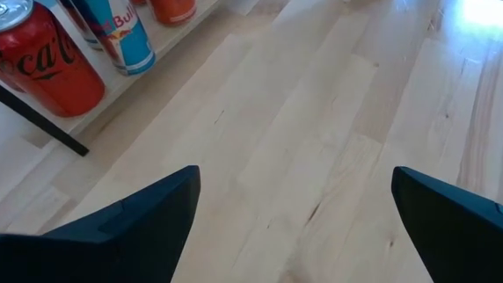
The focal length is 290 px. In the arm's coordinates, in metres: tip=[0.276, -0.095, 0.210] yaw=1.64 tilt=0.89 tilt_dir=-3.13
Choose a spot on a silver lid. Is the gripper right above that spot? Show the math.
Silver lid: at (9, 4)
Where the gripper would land: (265, 254)
Error right in the image ≈ -0.225 m
Error up in the image ≈ 0.172 m
Image right, in the arm's axes = (cos(yaw), sin(yaw)) = (cos(1.64), sin(1.64)) = (-0.069, 0.998)
Image up, in the arm's axes = (-sin(yaw), cos(yaw)) = (-0.998, -0.069)
Move = error right × image right + error up × image up = -0.225 × (-0.069, 0.998) + 0.172 × (-0.998, -0.069) = (-0.156, -0.236) m
New position = tip + move = (0.276, -0.095) + (-0.156, -0.236) = (0.120, -0.331) m
Distance to move = √((-0.156)² + (-0.236)²) = 0.283 m
Lined up (within 0.02 m)? 0.283 ≥ 0.02, so no
